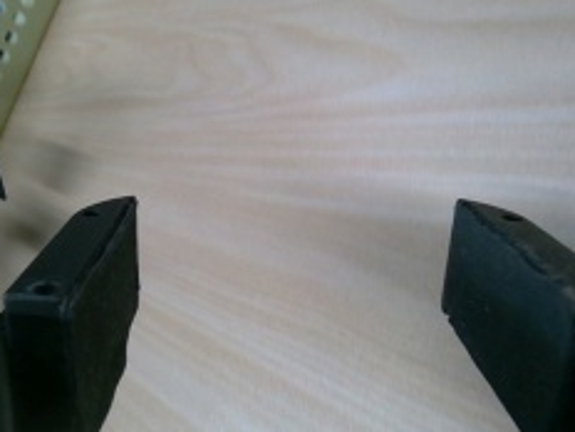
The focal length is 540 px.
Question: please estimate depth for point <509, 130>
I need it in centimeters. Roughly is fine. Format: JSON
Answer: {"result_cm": 14}

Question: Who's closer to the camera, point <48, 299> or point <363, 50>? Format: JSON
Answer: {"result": "point <48, 299>"}

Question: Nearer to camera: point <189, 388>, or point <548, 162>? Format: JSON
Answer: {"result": "point <548, 162>"}

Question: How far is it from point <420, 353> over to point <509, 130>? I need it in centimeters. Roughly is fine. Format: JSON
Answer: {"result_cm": 6}

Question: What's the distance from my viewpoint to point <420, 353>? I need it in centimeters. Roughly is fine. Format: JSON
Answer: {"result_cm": 14}

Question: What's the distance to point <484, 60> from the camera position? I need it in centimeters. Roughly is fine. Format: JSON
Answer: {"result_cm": 15}

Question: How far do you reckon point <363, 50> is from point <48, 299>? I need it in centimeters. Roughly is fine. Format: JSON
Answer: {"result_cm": 15}

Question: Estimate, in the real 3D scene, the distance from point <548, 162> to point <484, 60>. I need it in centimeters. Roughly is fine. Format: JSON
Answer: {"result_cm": 4}

